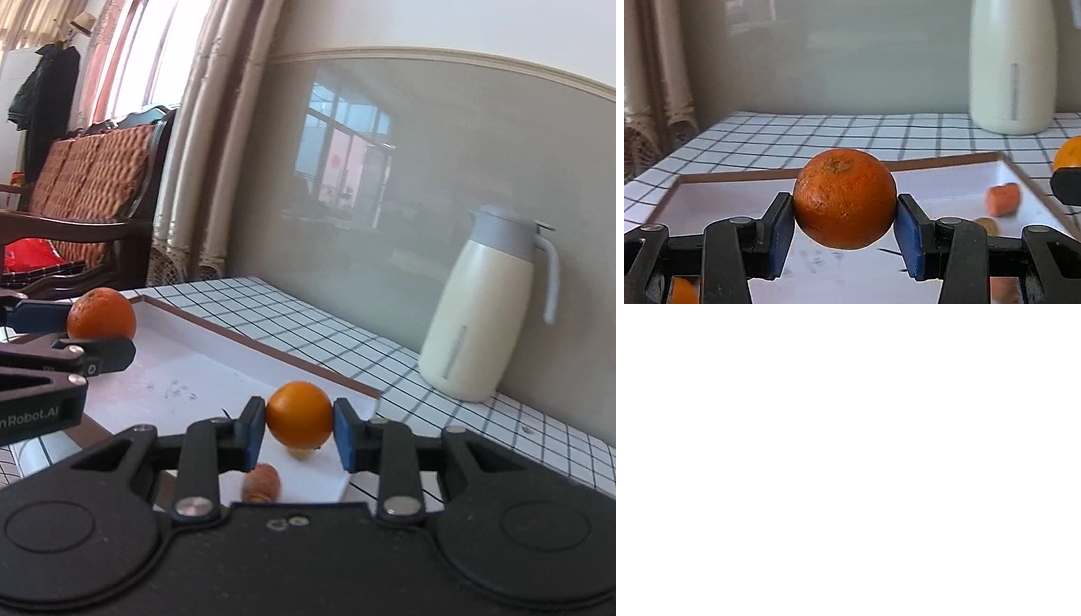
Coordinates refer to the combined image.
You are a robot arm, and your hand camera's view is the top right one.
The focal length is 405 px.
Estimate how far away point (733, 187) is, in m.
0.389
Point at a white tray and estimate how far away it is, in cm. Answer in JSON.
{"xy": [716, 197], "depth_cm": 39.0}
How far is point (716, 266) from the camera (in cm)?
7.9
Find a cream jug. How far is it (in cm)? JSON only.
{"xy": [1012, 42], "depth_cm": 51.2}
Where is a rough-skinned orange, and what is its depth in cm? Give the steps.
Location: (845, 199)
Opposite edges: (793, 199), (896, 199)
Apparent size = 896 - 793 = 103 px
Physical size ≈ 3.7 cm
Distance from the camera = focal length × physical size / apparent size = 405 × 3.7 / 103 = 14.5 cm
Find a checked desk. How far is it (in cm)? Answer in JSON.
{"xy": [846, 130], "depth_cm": 63.1}
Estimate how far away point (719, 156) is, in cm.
55.5
